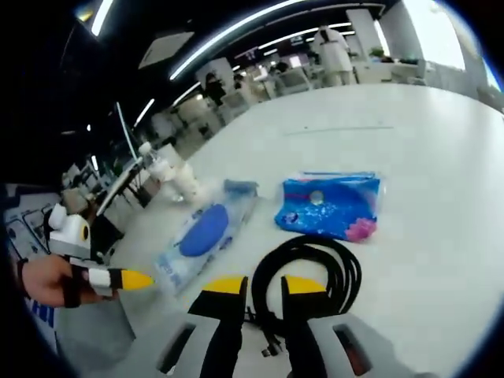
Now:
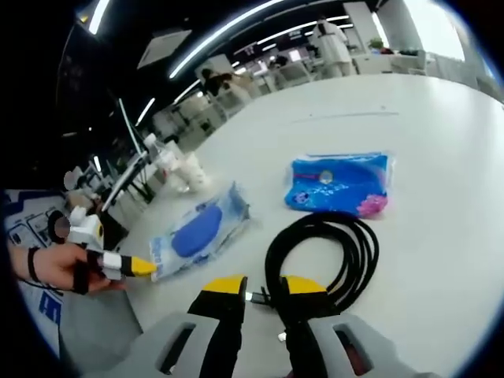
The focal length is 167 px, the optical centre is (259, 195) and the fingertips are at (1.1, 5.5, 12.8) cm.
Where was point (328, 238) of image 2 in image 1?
[314, 260]
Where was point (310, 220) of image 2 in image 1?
[297, 243]
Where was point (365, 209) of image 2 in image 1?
[353, 234]
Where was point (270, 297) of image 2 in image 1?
[255, 316]
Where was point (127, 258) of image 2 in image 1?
[117, 271]
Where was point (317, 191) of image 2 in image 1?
[307, 212]
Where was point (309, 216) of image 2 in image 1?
[297, 238]
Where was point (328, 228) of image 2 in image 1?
[314, 251]
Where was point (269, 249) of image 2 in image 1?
[257, 269]
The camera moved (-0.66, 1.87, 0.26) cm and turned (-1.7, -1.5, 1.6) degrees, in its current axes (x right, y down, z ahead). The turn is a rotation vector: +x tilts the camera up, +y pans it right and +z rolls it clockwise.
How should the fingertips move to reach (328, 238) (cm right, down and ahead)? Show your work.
In image 1: (314, 260)
Lens distortion: too large to triangulate
Estimated depth ≈ 15.8 cm
Right of the camera ≈ 7.2 cm
Down from the camera ≈ 4.4 cm
Offset = (right, down, depth) - fingertips = (7.2, 4.4, 15.8) - (1.1, 5.5, 12.8) = (6.1, -1.1, 3.0) cm
Between the fingers? no
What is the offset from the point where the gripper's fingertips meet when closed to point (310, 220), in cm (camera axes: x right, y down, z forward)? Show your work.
In image 1: (297, 243)
Lens distortion: small
Without the rotation = (297, 243) rotated by (1.7, 1.5, -1.6) degrees = (303, 237)
Parallax in y = 237 - 220 = 17 px
Pixels from centre = 237 - 195 = 42 px
Depth = (focal length × move down - pixels from centre × move ahead) / parallax = (167 × 1.87 - 42 × 0.26) / 17 = (312.29 - 10.92) / 17 = 301.37 / 17 = 17.7 cm
Right of the camera ≈ 5.7 cm
Down from the camera ≈ 2.8 cm
Offset = (right, down, depth) - fingertips = (5.7, 2.8, 17.7) - (1.1, 5.5, 12.8) = (4.6, -2.7, 4.9) cm
Between the fingers? no
